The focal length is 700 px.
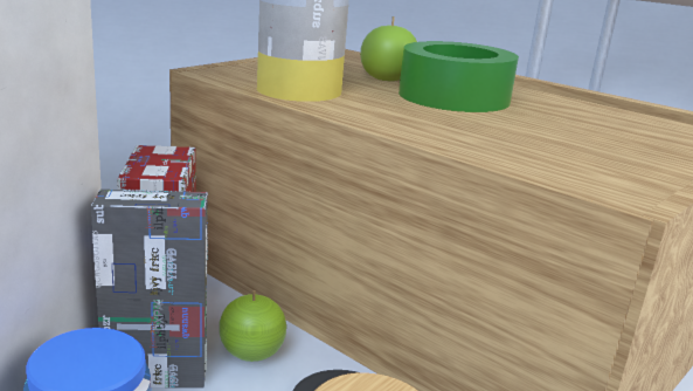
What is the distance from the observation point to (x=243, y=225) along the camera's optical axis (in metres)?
0.745

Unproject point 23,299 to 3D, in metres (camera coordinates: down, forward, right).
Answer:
(0.077, 0.501, -0.240)

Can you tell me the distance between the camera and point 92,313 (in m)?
0.597

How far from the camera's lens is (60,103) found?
1.658 ft

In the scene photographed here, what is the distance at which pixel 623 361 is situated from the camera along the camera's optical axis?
505 mm

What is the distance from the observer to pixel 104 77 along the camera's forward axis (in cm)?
166.4

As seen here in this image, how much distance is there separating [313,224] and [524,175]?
0.220 meters

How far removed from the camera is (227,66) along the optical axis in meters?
0.812

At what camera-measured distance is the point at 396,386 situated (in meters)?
0.406

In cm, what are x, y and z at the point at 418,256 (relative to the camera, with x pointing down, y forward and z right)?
(5.2, 59.8, 6.1)

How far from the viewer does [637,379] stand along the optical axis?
551 mm

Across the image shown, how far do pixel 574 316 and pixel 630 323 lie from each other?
38 millimetres

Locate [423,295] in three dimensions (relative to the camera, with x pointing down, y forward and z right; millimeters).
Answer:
(86, 604, 65)

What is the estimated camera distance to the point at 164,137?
1272 millimetres
